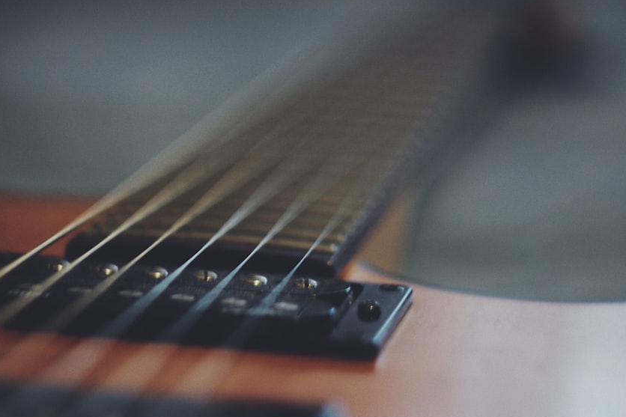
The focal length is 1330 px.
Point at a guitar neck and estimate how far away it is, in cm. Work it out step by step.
Location: (307, 156)
Edges: (73, 258), (487, 46)
Size in pixels = √((487 − 73)² + (258 − 46)²) = 465 px
Physical size ≈ 15.0 cm
Distance = focal length × physical size ÷ size in pixels = 1330 × 15.0 ÷ 465 = 42.9 cm
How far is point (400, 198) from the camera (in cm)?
41.5
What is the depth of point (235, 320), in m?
0.31
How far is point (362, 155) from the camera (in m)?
0.43
